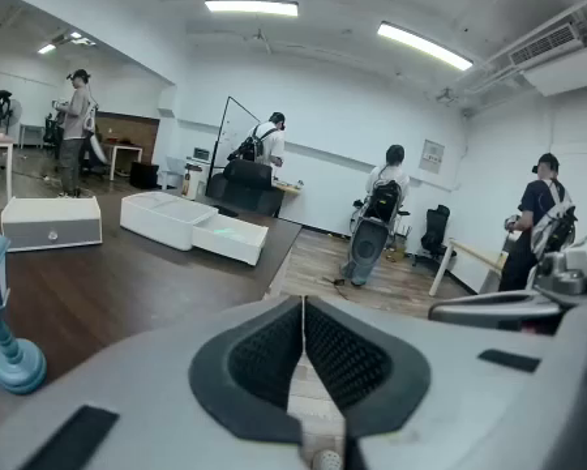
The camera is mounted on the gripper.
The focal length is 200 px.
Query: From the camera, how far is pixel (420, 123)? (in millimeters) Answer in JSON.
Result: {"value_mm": 2781}
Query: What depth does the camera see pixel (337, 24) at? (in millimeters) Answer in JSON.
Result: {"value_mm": 1745}
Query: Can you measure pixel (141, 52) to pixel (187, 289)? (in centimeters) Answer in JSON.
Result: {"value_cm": 362.4}
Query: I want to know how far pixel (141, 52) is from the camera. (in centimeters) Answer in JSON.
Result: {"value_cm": 169.8}
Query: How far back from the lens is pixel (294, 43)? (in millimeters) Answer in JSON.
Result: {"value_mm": 2221}
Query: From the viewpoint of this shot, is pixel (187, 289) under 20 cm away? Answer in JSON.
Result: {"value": false}
